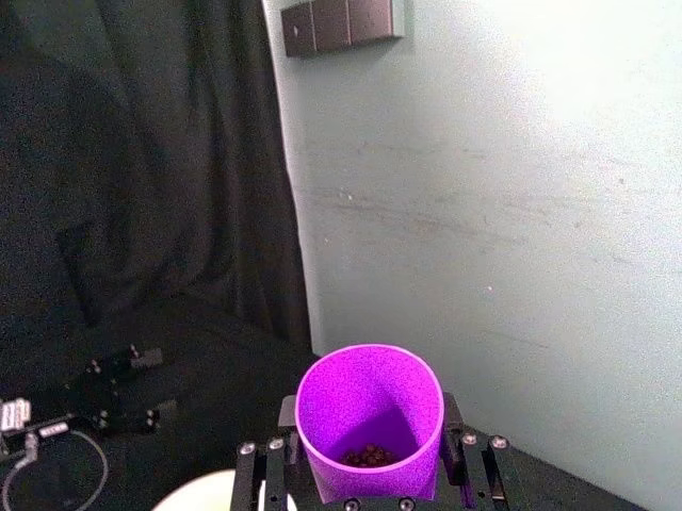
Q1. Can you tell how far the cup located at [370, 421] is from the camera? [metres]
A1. 0.171 m

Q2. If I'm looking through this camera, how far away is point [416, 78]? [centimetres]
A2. 72.2 cm

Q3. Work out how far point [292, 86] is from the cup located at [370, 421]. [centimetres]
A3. 87.8 cm

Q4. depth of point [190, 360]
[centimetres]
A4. 68.7 cm

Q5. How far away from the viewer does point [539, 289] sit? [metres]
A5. 0.694 m

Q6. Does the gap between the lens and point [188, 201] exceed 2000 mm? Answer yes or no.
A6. no

